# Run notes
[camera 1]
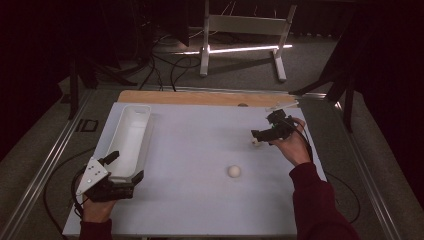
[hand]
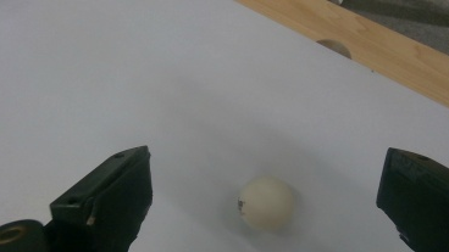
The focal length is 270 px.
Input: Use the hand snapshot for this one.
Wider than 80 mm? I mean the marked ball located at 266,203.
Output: No.
